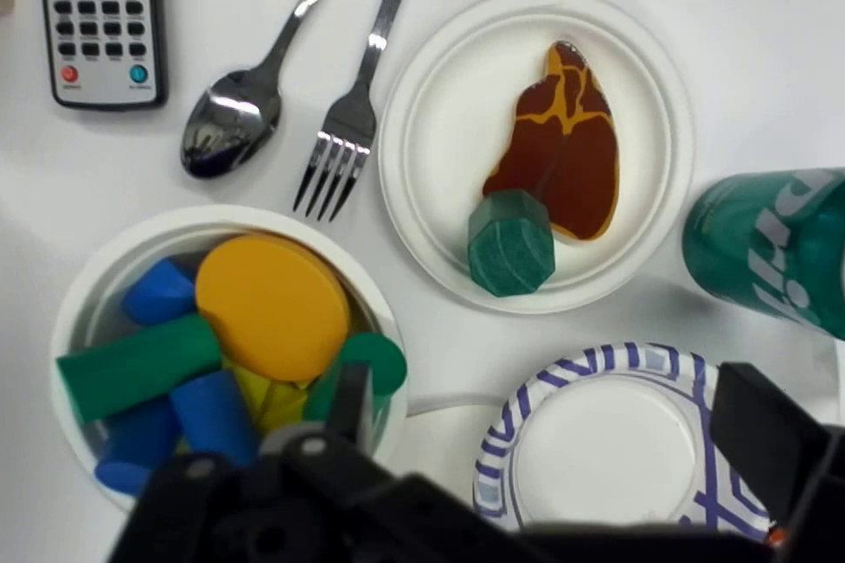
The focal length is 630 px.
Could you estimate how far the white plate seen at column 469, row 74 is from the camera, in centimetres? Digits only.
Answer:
30.2
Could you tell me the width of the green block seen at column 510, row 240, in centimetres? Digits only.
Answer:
3.7
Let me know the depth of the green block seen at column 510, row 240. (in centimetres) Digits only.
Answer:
27.0
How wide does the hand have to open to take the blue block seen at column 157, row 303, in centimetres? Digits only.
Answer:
3.0
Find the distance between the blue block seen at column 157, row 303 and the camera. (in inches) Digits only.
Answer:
11.1
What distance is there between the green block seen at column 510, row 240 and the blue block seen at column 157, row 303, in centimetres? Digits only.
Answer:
15.7
